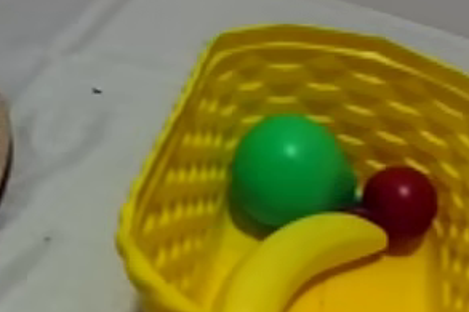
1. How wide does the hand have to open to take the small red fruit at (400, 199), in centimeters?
5 centimeters
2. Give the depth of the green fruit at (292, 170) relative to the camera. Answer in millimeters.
342 millimeters
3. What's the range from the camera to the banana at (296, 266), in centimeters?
32 centimeters
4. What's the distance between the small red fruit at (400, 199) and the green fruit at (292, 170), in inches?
3 inches
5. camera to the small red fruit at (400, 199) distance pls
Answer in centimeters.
36 centimeters
